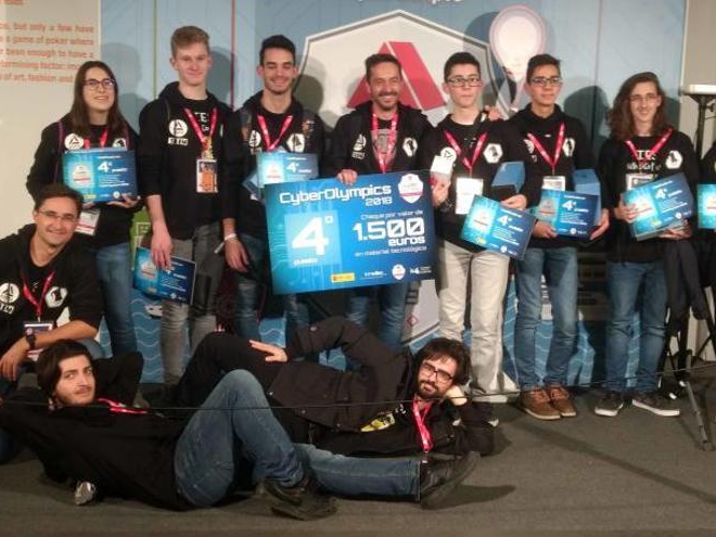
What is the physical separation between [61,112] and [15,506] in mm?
2551

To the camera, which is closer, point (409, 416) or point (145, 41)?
point (409, 416)

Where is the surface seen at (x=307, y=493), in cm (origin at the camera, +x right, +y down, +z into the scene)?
(-18, 78, 344)

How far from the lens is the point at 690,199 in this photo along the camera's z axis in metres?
4.53

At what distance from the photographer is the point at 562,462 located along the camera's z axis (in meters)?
4.05

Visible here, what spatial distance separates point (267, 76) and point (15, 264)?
1418 mm

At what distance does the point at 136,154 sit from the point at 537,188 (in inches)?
73.2

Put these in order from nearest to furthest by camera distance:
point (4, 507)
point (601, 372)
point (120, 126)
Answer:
point (4, 507) < point (120, 126) < point (601, 372)

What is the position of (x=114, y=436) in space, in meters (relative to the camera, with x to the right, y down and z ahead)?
(-0.82, 0.57, 3.34)

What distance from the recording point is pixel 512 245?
4506 mm

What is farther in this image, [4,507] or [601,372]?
[601,372]

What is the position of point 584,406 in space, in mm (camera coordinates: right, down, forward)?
(1123, 684, 4884)

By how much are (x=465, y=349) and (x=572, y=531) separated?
2.79 feet

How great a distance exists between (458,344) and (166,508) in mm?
1250

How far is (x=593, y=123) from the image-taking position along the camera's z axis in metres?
5.40

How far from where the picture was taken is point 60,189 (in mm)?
3825

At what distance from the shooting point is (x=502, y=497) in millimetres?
3651

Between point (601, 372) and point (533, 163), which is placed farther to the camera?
point (601, 372)

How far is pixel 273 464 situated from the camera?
3.33 metres

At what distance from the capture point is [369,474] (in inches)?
137

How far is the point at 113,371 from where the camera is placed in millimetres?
3750

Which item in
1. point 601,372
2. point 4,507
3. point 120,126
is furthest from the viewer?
point 601,372

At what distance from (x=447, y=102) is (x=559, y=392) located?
1.69 meters
